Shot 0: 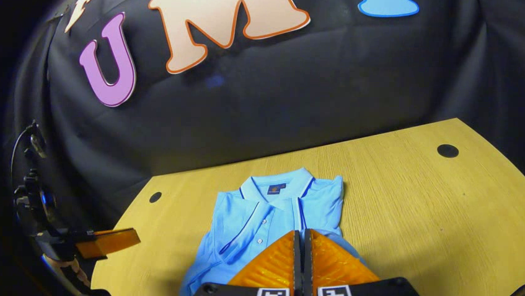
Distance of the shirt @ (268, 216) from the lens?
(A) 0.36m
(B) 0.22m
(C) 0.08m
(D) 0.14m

(A)

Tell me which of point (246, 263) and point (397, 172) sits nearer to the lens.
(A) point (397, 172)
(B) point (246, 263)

(B)

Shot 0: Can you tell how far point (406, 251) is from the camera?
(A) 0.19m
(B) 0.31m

(A)

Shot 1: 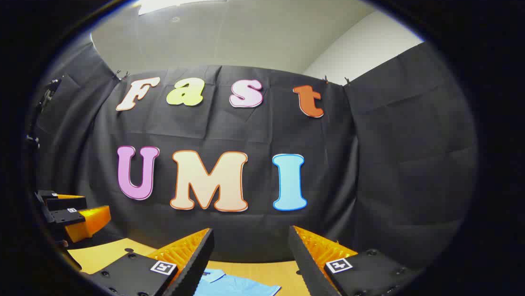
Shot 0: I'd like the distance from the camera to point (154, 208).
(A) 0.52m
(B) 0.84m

(A)

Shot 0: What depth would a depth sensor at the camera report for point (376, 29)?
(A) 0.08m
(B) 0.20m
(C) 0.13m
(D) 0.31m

(D)

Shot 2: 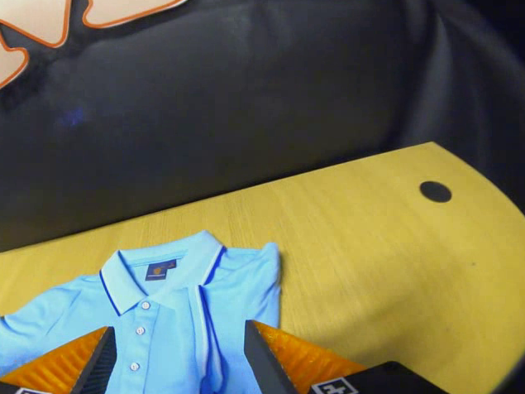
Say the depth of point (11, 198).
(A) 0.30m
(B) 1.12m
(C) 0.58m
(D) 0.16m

(A)

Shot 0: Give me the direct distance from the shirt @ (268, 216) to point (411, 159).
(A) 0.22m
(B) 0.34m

(B)

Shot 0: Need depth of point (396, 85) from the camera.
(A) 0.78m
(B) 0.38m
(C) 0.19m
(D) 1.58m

(B)

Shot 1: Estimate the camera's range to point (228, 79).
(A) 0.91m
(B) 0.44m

(A)

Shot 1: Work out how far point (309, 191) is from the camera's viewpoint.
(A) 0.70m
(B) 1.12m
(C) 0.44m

(A)

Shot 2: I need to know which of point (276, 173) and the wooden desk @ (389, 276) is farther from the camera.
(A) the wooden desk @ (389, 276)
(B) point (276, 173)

(B)

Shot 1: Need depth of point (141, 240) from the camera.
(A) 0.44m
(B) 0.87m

(A)

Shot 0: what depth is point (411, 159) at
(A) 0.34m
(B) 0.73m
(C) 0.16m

(A)

